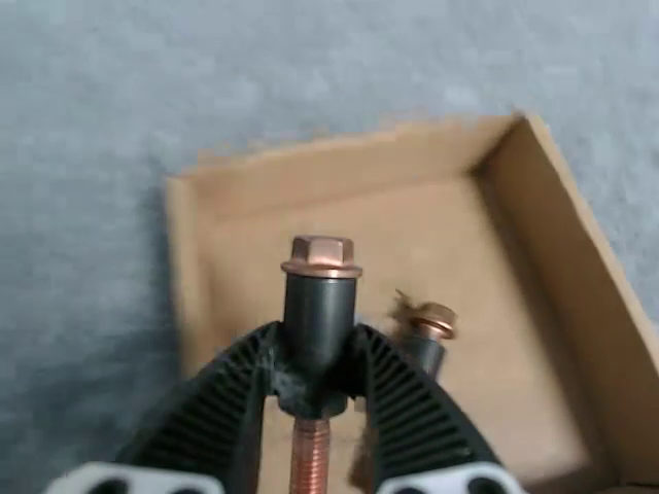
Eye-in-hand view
Find the depth of the point at <595, 248>.
A: 18.4 centimetres B: 12.9 centimetres
A: 18.4 centimetres
Find the depth of the point at <611, 364>.
A: 9.4 centimetres B: 18.5 centimetres C: 36.2 centimetres
B: 18.5 centimetres
Find the depth of the point at <198, 434>.
A: 17.6 centimetres B: 8.5 centimetres
B: 8.5 centimetres
Find the depth of the point at <296, 160>.
A: 19.9 centimetres B: 33.8 centimetres
A: 19.9 centimetres
